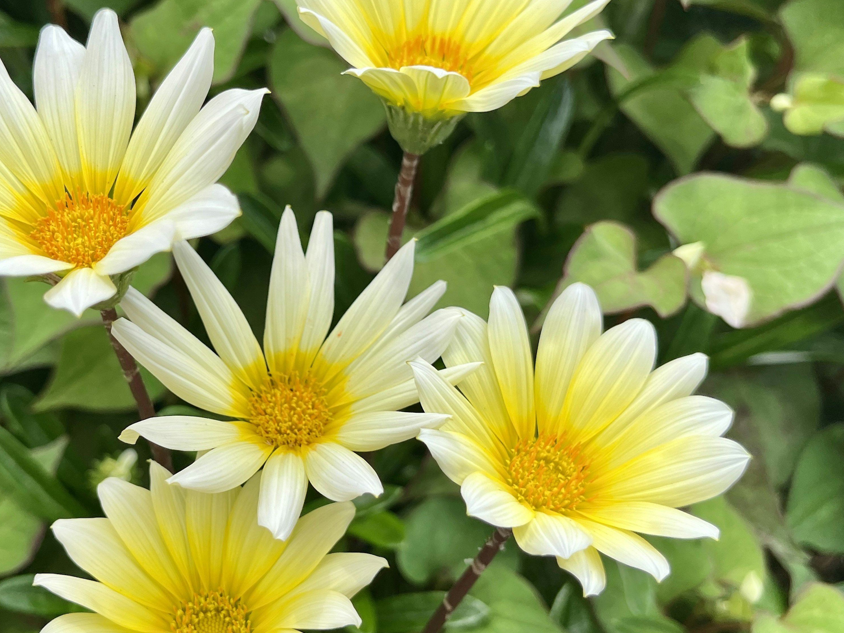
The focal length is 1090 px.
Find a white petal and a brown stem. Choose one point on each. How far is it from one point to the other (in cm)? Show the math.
White petal: at (103, 102), depth ~ 18.2 cm
Brown stem: at (443, 613), depth ~ 19.6 cm
Offset across the image ~ 10.7 cm
Depth offset = 19.6 - 18.2 = 1.4 cm
Straight-line distance = sqrt(offset across the image**2 + depth offset**2) = sqrt(10.7**2 + 1.4**2) = 10.8 cm
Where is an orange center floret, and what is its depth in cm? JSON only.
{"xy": [81, 228], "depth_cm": 18.6}
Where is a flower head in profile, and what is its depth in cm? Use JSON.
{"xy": [60, 162], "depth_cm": 18.9}
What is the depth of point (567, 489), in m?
0.19
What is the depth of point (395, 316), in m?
0.18
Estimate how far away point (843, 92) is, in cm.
24.3
